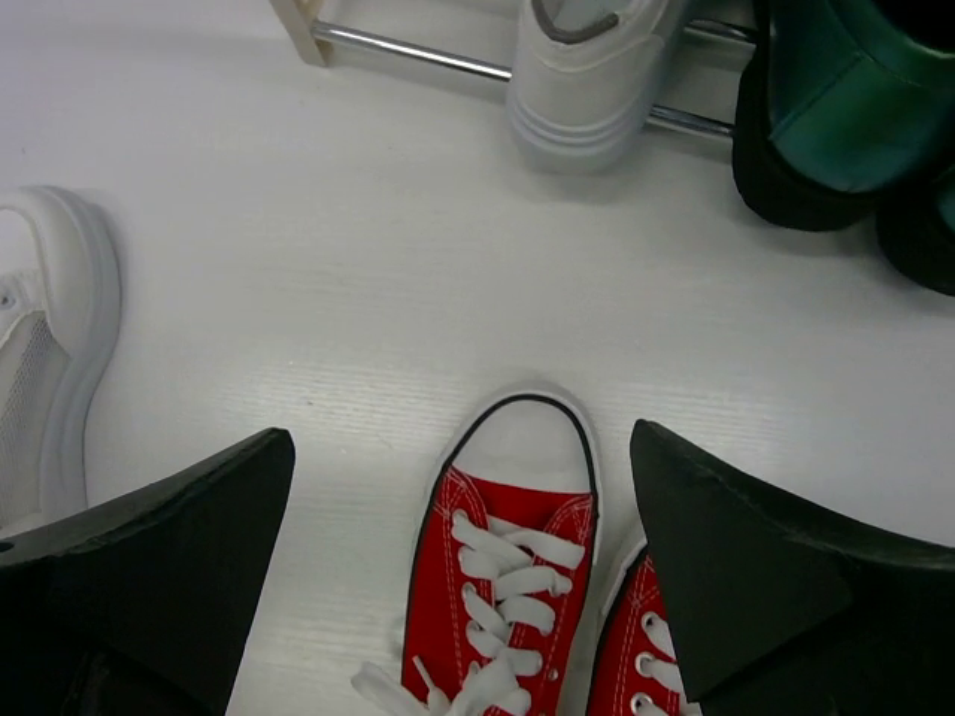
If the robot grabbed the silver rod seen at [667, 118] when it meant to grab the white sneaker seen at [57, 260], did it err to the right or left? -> right
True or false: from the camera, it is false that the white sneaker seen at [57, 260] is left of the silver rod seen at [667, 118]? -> false
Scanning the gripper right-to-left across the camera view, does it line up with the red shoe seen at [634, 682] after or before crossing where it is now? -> before
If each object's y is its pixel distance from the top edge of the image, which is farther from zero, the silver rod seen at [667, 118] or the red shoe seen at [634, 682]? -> the red shoe
